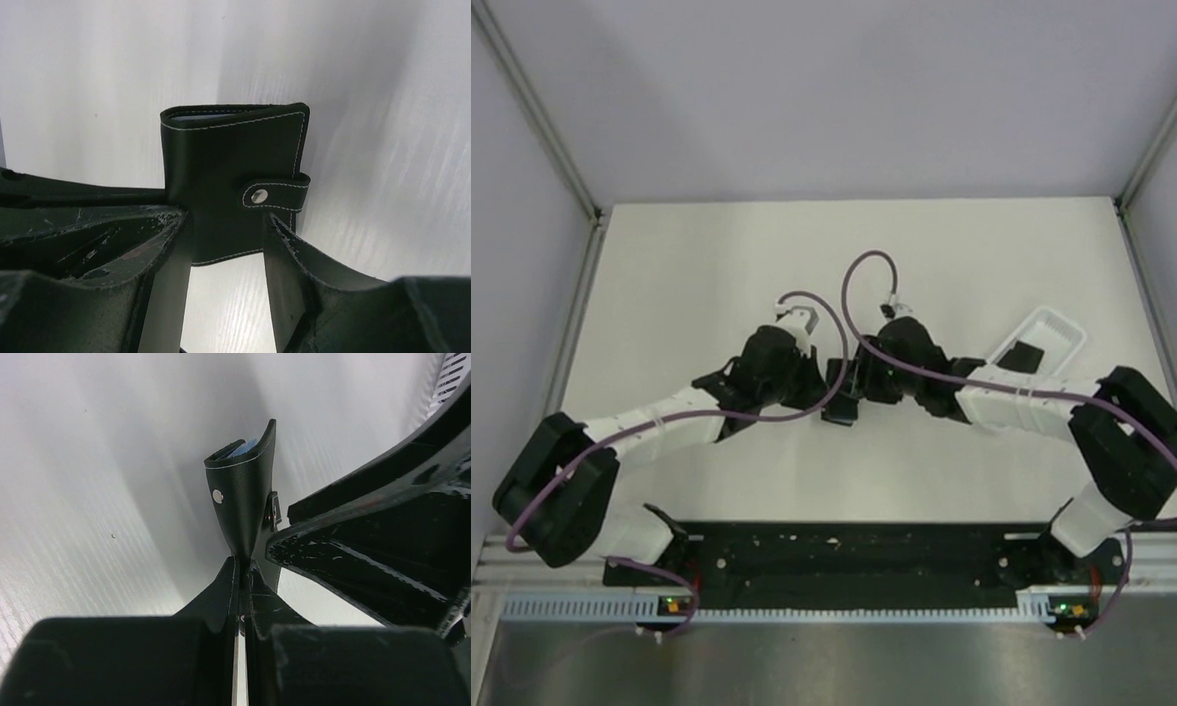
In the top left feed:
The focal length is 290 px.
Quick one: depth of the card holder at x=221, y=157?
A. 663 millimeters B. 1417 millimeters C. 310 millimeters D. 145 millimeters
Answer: D
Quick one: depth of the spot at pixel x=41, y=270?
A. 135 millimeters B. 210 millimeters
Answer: A
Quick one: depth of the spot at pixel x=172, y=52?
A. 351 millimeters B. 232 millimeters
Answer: B
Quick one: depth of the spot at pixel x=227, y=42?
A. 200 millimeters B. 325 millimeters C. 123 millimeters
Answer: A
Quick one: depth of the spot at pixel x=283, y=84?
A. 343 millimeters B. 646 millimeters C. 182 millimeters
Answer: C
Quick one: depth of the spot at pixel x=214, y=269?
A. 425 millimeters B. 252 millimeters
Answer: B
